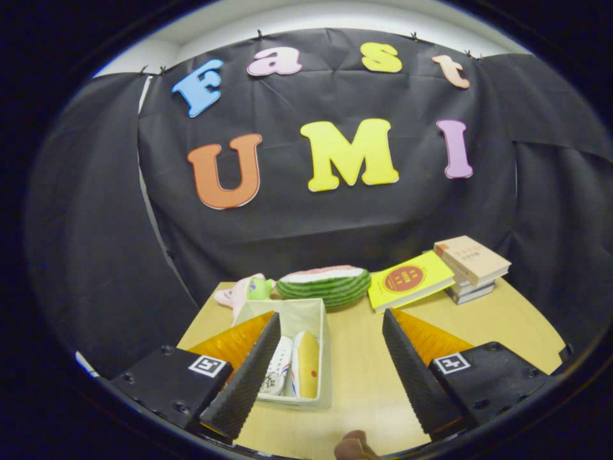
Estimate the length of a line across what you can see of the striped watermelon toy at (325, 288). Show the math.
Real size ≈ 27.6 cm
Edges: (281, 295), (370, 281)
Size in pixels = √((370 − 281)² + (295 − 281)²) = 90 px
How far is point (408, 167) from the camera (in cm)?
73.5
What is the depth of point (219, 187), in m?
0.739
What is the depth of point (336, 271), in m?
0.597
